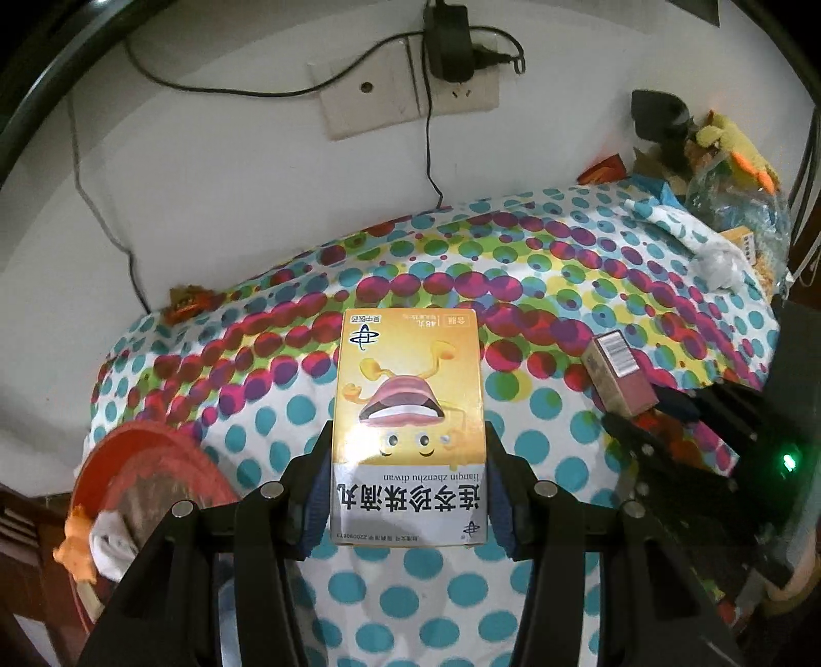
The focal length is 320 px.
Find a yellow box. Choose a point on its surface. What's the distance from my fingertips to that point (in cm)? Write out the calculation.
Where the fingertips would meet: at (408, 430), depth ≈ 13.1 cm
Yellow box: at (409, 413), depth ≈ 9.8 cm
Ahead = object depth - fingertip depth = 9.8 - 13.1 = -3.3 cm
Right of the fingertips ≈ 0.0 cm
Down from the fingertips ≈ -1.4 cm
Distance = √(ahead² + right² + down²) = √((-3.3)² + 0.0² + (-1.4)²) = 3.6 cm
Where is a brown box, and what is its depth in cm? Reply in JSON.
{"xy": [625, 392], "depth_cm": 17.0}
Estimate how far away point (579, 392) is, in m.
0.21
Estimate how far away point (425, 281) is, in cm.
28.2
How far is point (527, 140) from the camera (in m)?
0.28
